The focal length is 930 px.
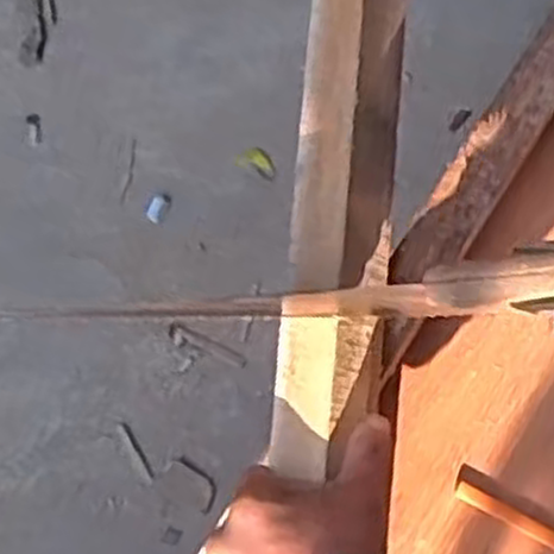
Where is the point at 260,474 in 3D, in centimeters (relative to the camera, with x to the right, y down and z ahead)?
(-0.8, 10.5, 49.2)

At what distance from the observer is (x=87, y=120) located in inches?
49.03

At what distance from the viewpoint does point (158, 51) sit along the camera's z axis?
1271 millimetres

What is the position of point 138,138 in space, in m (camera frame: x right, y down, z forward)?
(-0.177, -0.178, 1.236)

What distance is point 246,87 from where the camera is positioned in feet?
4.125

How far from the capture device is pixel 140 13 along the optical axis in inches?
50.73

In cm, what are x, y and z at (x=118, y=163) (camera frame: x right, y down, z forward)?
(-20.2, -14.5, 122.7)

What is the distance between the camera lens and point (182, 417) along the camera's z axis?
1.122m

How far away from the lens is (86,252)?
1.199 meters

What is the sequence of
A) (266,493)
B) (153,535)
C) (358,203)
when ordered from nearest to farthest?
(266,493) < (358,203) < (153,535)

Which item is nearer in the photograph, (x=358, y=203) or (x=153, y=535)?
(x=358, y=203)

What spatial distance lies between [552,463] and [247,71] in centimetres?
81.0

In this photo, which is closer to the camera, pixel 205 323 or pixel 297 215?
pixel 297 215

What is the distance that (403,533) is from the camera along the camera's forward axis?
0.584m

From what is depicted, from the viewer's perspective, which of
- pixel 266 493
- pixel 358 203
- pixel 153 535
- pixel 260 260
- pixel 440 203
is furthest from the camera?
pixel 260 260

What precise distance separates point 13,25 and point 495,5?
64.6 cm

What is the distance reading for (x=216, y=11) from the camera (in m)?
1.288

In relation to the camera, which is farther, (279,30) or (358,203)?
(279,30)

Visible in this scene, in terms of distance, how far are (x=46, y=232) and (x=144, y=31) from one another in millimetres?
302

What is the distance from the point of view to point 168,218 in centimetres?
121.1

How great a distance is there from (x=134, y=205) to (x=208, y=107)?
0.536ft

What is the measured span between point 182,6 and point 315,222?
33.64 inches

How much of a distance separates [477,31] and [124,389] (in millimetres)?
662
